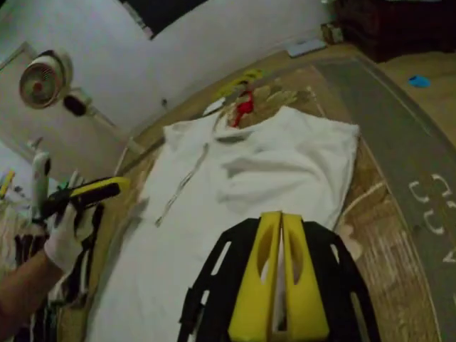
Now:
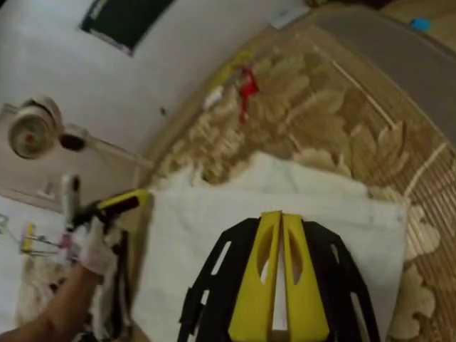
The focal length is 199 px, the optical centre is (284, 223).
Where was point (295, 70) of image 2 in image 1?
[286, 102]
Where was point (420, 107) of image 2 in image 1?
[372, 151]
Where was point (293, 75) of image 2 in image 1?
[283, 106]
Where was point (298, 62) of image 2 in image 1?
[291, 96]
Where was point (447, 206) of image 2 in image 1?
[374, 228]
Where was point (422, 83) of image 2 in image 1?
[381, 133]
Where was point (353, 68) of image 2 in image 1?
[332, 111]
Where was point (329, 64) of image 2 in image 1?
[314, 104]
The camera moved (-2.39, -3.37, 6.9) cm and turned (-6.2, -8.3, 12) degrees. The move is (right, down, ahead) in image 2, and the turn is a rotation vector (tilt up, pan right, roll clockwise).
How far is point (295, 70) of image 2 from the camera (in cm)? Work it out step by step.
Same point in image 1: (286, 102)
Lens distortion: too large to triangulate
Estimated depth ≈ 36.4 cm
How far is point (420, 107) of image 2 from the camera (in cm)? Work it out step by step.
Same point in image 1: (372, 151)
Lens distortion: too large to triangulate
Estimated depth ≈ 22.1 cm
